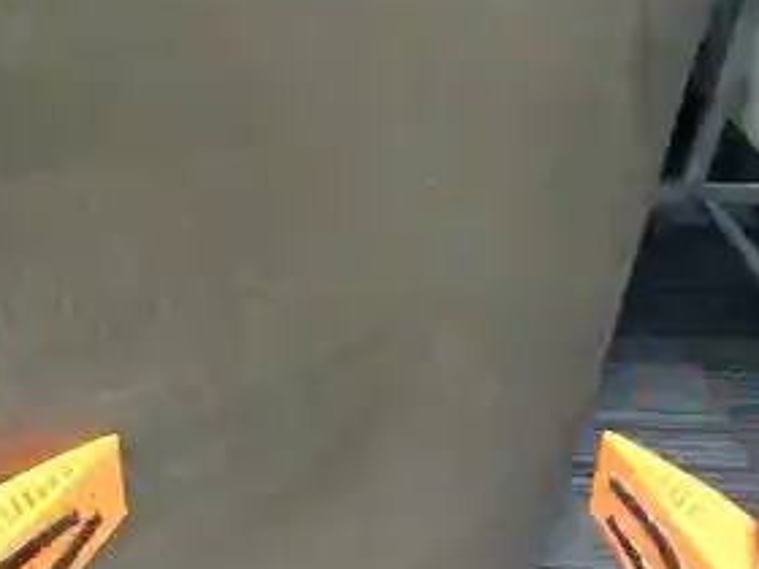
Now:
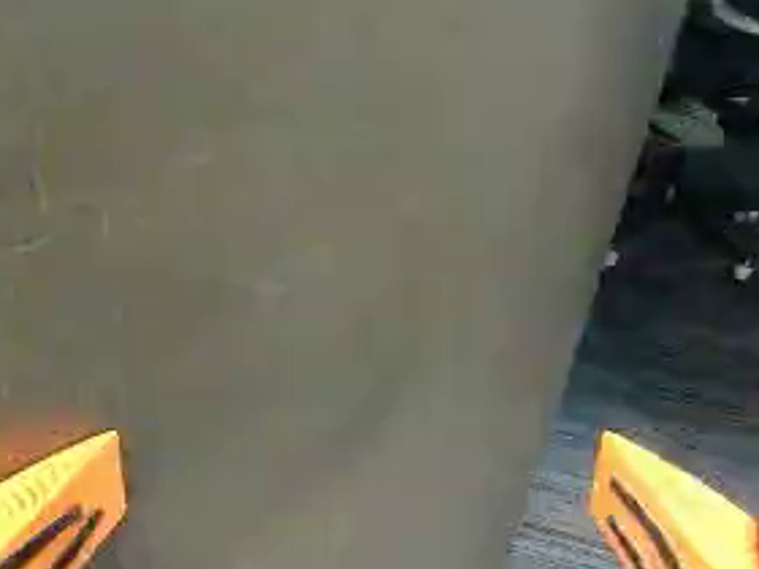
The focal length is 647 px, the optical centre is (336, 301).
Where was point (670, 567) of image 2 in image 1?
on the gripper
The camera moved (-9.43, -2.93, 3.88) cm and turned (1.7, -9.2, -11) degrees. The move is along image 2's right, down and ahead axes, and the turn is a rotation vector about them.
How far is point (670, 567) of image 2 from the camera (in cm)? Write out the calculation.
Same point in image 1: it moves with the camera, so can't triangulate
Depth ≈ 13.9 cm
